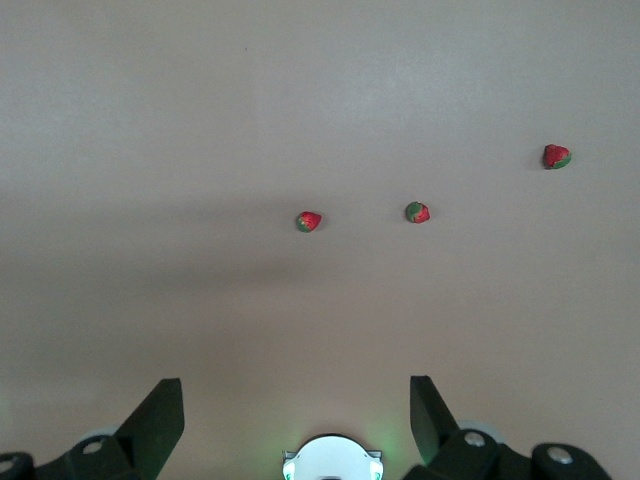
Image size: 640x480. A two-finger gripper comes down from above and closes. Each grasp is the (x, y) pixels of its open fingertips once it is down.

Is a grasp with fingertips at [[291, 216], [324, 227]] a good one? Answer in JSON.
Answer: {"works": true}

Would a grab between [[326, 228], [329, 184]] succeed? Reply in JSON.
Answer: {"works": false, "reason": "misses"}

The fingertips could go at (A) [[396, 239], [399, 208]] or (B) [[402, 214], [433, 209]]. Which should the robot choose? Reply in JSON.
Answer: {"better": "B", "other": "misses"}

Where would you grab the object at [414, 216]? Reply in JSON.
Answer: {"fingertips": [[405, 224], [430, 201]]}

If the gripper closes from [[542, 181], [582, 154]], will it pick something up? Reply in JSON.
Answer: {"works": false, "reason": "slips"}

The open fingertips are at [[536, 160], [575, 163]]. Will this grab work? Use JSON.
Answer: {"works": true}

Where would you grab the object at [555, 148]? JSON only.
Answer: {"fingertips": [[541, 157], [572, 156]]}

